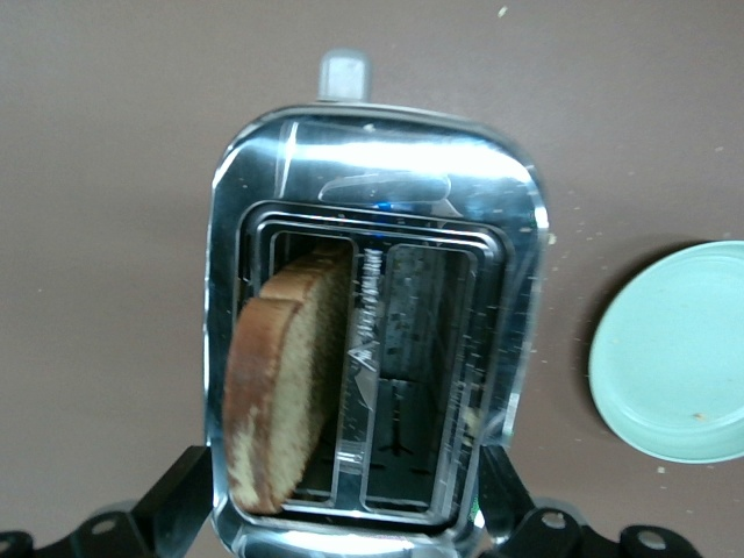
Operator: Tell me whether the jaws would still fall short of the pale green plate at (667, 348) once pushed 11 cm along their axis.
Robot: yep
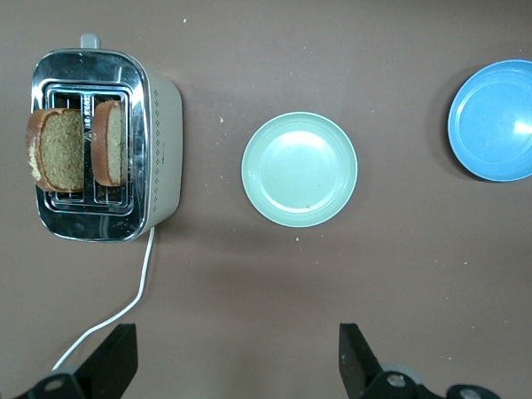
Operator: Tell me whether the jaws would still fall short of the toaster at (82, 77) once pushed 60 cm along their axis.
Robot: nope
